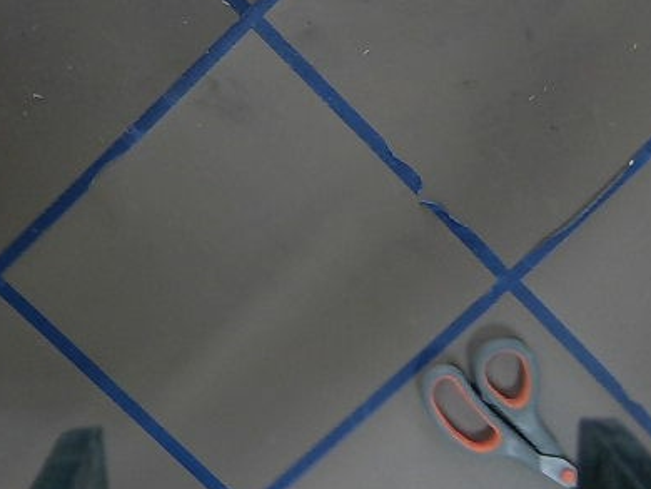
Lateral shift needed to align the end effector with the scissors, in cm?
Answer: Right: 14.3 cm
What is the forward (approach-axis) distance from the jaw tips to the scissors, in cm?
Answer: 34.5 cm
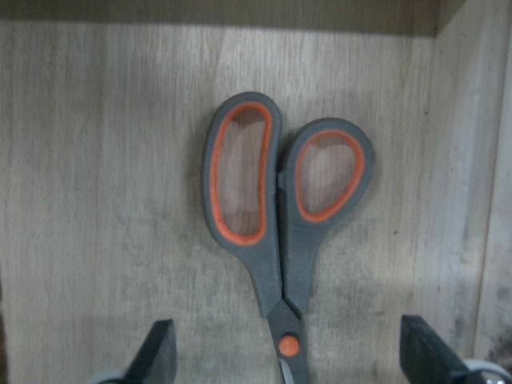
Lateral shift needed to align the end effector with the scissors, in cm?
Answer: Left: 0.3 cm
What is the forward (approach-axis) distance from the jaw tips to the scissors, in cm?
Answer: 1.2 cm
